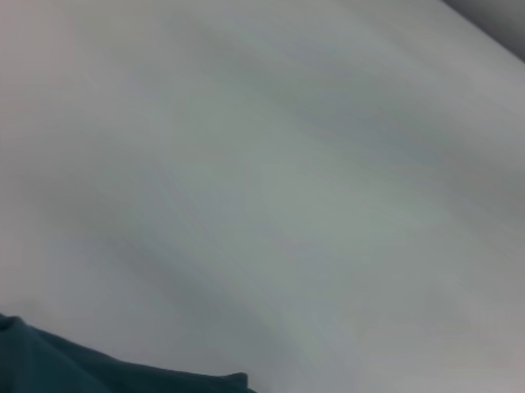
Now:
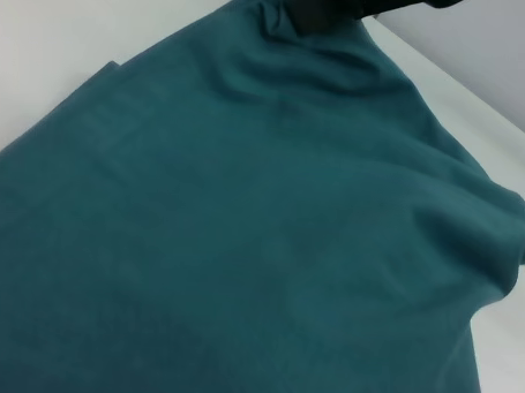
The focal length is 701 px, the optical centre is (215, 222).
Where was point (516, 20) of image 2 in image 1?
out of view
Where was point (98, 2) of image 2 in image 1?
out of view
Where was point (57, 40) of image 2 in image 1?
out of view
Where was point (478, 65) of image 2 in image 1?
out of view
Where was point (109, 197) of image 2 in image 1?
out of view
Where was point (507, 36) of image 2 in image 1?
out of view
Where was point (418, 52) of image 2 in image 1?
out of view
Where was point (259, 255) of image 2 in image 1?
out of view
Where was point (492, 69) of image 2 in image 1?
out of view
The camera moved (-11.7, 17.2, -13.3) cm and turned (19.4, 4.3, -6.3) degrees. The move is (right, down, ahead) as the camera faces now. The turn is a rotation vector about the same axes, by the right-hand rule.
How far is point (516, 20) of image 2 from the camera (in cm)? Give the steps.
Match in image 1: out of view, so can't triangulate
Depth by eye ≈ 67.2 cm
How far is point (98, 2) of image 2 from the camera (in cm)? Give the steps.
Match in image 1: out of view, so can't triangulate
Depth by eye ≈ 44.7 cm
